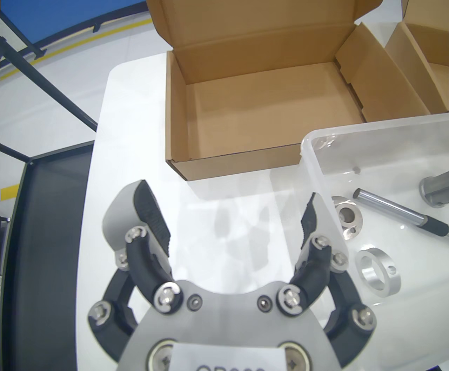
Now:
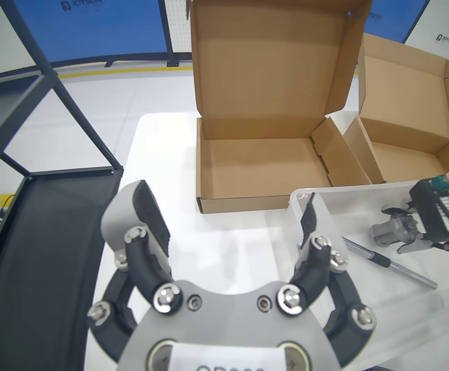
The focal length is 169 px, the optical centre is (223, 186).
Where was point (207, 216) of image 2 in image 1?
[193, 184]
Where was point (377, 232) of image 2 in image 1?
[430, 188]
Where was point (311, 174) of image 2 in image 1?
[336, 111]
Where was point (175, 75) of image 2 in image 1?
hidden
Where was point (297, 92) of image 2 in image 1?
out of view
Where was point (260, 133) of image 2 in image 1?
[262, 61]
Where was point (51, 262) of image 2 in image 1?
[62, 243]
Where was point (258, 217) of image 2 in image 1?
[260, 179]
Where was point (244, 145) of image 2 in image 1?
[241, 84]
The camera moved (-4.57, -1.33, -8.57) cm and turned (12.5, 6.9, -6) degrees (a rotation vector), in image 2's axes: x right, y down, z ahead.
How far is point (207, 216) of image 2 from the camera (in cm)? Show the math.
In image 1: (193, 184)
Lens distortion: small
Without the rotation = (193, 184) rotated by (-12.5, -6.9, 6) degrees = (169, 217)
Parallax in x = 169 - 207 = -38 px
Pixels from centre = 169 - 223 = -54 px
Depth = (focal length * move right - pixels from centre * move ahead) / parallax = (169 * (-4.57) - (-54) * (-8.57)) / (-38) = (-772.33 - 462.78) / (-38) = -1235.11 / (-38) = 32.5 cm
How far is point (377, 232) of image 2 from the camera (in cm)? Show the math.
In image 1: (430, 188)
Lens distortion: too large to triangulate
Estimated depth: about 30.7 cm
